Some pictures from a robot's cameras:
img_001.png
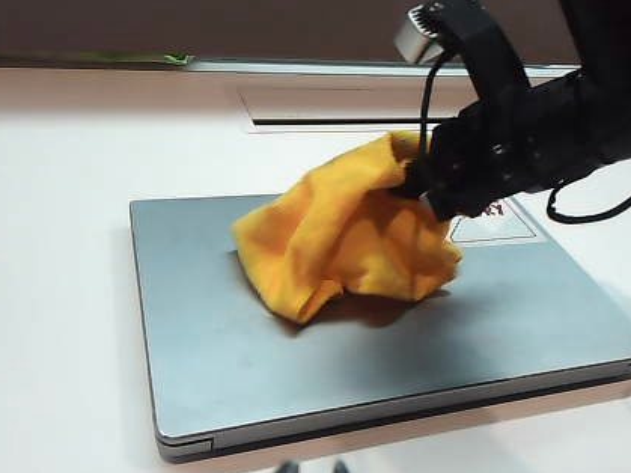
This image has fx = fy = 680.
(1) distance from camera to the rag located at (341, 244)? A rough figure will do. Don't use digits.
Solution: Seventeen inches
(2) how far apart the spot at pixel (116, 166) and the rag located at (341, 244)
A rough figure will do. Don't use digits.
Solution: Ten inches
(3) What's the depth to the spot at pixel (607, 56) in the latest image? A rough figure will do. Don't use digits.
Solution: Thirteen inches
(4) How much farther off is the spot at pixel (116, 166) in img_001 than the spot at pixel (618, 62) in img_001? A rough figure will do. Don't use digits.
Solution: Eleven inches
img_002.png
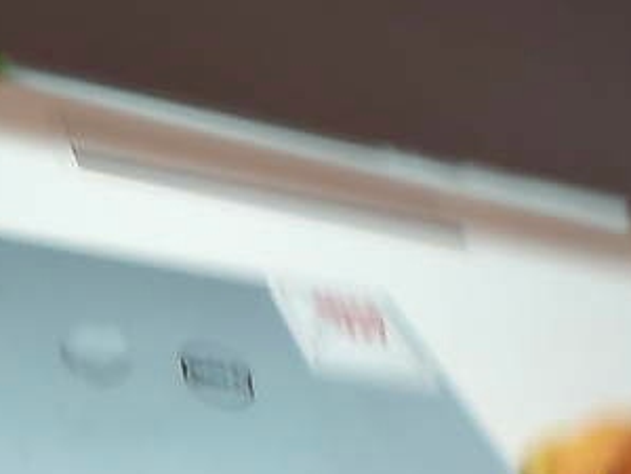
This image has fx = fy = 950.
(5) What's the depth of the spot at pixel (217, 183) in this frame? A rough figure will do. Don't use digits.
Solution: Thirty inches
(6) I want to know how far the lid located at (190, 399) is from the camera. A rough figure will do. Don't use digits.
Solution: Nineteen inches
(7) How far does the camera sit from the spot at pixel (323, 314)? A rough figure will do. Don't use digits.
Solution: Twenty-four inches
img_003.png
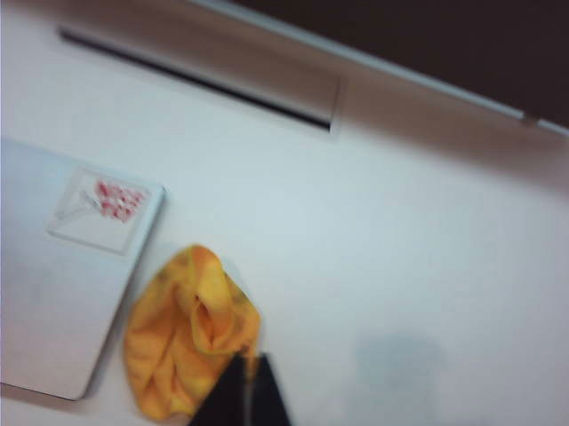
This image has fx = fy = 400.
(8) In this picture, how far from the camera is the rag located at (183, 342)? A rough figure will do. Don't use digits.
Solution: Fifteen inches
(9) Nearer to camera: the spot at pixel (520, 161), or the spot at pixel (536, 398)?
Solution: The spot at pixel (536, 398)
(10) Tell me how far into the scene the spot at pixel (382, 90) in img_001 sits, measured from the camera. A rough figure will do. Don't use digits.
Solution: Thirty-two inches
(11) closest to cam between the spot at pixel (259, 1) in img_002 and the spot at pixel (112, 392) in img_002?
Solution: The spot at pixel (112, 392) in img_002
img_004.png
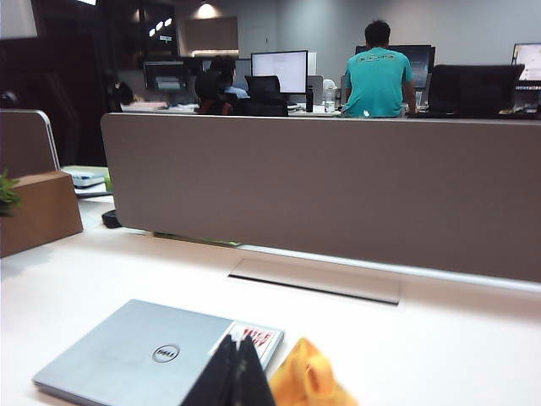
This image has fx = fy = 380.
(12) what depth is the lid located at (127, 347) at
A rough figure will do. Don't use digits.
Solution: Twenty-five inches
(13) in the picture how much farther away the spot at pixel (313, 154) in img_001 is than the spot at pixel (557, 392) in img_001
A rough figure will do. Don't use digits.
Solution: Nine inches
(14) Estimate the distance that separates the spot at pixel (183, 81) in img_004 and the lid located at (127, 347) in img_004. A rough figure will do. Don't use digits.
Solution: One hundred eighty-one inches
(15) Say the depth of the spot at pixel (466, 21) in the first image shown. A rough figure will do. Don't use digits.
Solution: Fifteen inches
